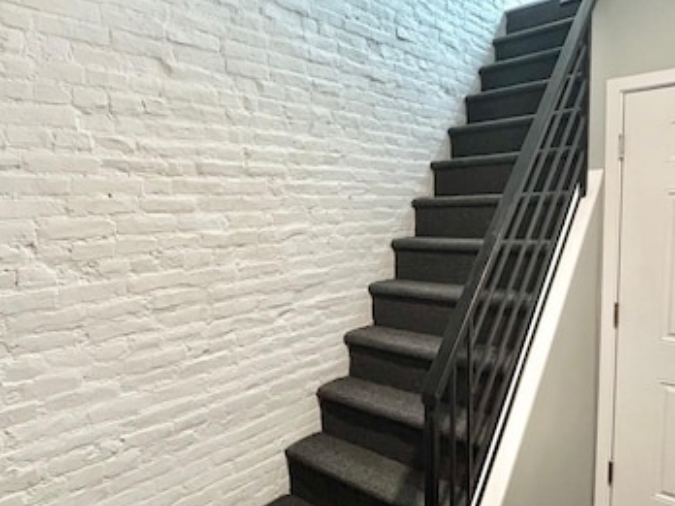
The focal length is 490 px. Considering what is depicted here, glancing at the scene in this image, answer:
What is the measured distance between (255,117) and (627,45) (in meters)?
1.59

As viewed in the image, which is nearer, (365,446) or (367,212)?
(365,446)

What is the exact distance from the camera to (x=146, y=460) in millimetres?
1645

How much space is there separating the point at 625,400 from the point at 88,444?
2150mm

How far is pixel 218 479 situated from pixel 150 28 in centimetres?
161

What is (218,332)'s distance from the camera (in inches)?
72.2

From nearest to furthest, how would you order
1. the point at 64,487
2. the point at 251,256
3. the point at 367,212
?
the point at 64,487
the point at 251,256
the point at 367,212

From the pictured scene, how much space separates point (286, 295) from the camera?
207 centimetres

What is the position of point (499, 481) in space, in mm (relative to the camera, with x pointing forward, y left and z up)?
(1550, -512, -729)

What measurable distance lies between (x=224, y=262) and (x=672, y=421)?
6.43 ft

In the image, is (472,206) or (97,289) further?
(472,206)

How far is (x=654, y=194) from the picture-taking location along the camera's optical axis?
2062mm

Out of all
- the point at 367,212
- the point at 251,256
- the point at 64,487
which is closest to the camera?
the point at 64,487

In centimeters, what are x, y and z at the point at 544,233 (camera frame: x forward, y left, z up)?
(196, -81, 7)

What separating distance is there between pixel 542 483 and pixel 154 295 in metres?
1.52

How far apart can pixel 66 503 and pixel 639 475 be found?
2.26 meters

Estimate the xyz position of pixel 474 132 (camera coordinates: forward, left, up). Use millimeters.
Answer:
(2811, -767, 671)

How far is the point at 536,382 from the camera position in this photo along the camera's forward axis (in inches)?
67.7

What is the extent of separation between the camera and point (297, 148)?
2.09 meters

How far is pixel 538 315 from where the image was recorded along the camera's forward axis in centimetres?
189

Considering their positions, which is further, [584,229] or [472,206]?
[472,206]

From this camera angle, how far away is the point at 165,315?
1675 millimetres

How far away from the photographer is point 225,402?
187cm
